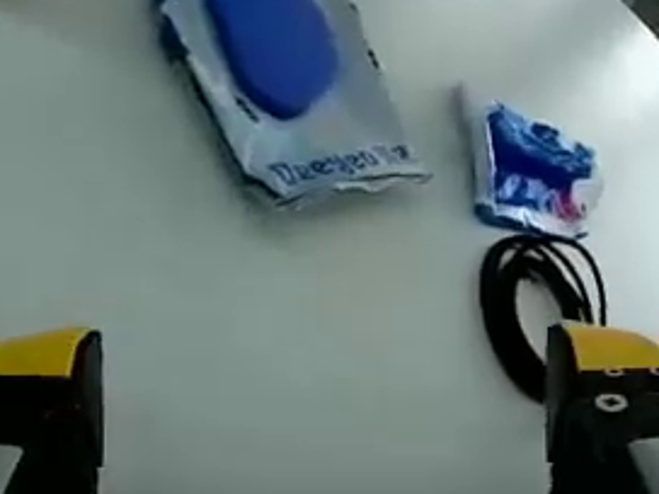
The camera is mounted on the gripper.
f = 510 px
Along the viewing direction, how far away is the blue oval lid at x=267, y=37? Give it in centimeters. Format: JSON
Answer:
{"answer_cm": 24.3}
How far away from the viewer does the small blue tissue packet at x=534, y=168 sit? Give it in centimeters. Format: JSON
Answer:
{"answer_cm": 33.5}
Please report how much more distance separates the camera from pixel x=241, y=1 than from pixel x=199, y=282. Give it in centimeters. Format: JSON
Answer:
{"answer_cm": 5.0}
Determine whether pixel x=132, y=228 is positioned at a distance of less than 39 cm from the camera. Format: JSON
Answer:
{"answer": true}
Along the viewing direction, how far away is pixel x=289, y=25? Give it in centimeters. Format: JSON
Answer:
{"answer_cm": 25.6}
